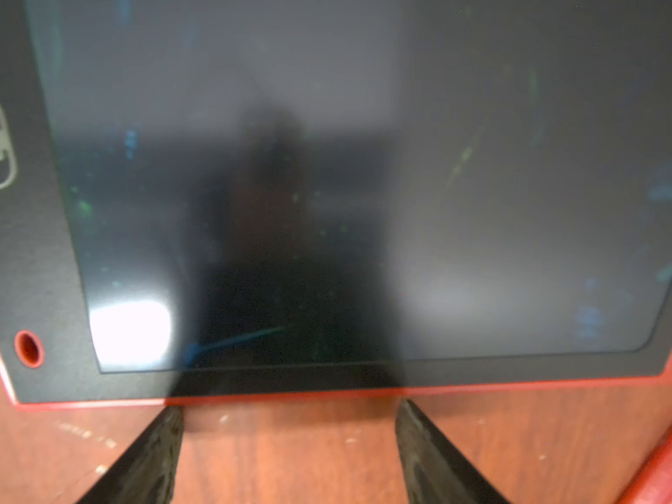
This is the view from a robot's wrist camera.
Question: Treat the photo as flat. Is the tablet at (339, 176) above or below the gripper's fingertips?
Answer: above

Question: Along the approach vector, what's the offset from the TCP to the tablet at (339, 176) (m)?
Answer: 0.012 m

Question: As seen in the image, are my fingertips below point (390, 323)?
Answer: yes

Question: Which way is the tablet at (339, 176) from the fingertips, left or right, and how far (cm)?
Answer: right 1.1 cm

